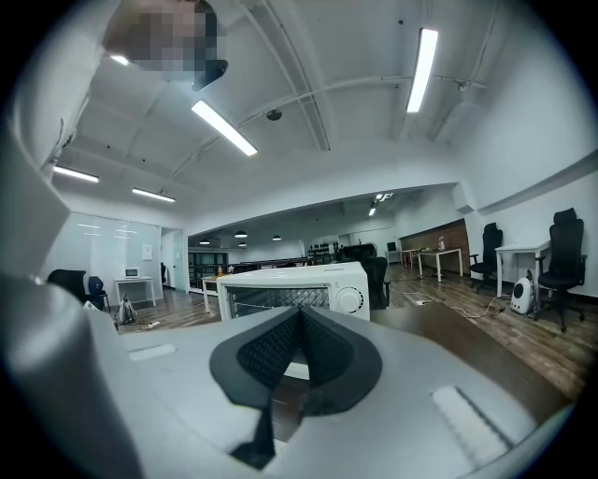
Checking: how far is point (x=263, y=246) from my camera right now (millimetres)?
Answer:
I'd say 5062mm.
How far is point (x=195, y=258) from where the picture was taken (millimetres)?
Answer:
Close to 5164mm.
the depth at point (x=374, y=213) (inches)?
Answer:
It's roughly 175.8in from the lens.
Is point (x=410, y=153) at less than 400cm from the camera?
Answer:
Yes.
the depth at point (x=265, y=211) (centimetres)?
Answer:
The depth is 322.6cm.
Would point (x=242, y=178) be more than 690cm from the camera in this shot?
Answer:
No.
